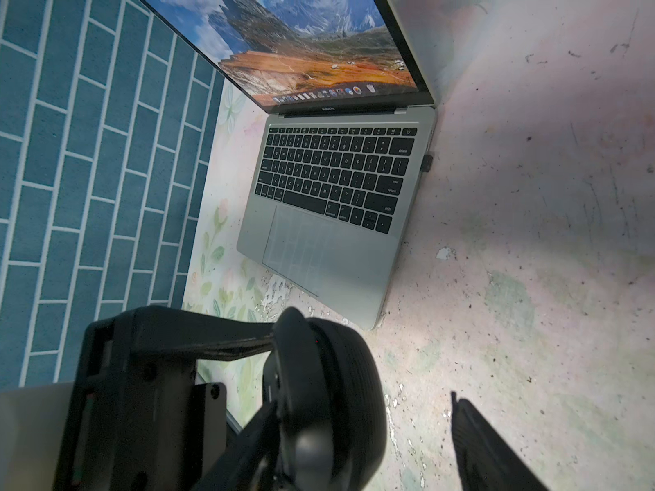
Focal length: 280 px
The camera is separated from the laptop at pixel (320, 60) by 26.3 cm.
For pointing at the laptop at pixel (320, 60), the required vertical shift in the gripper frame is up.
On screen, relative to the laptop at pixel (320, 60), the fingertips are lower.
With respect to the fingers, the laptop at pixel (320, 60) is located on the left.
